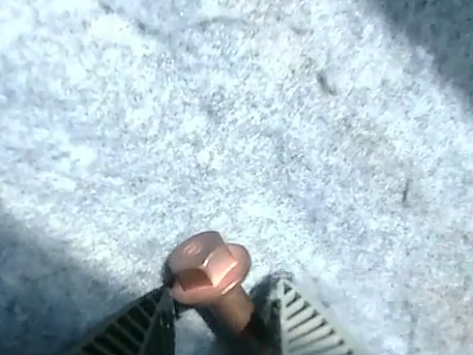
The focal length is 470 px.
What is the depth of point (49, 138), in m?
0.103
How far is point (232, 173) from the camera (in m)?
0.119
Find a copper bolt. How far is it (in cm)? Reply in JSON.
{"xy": [208, 266], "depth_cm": 10.9}
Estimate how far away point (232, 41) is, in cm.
11.2
